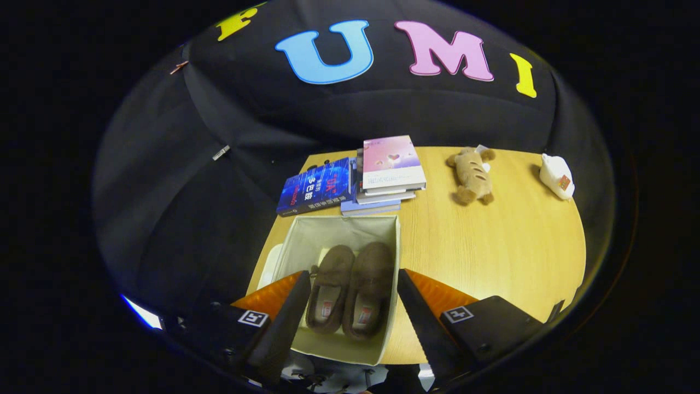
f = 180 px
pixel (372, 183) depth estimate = 44.0cm
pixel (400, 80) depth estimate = 45.7cm
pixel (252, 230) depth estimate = 81.2cm
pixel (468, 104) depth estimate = 46.8cm
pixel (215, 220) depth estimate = 64.6cm
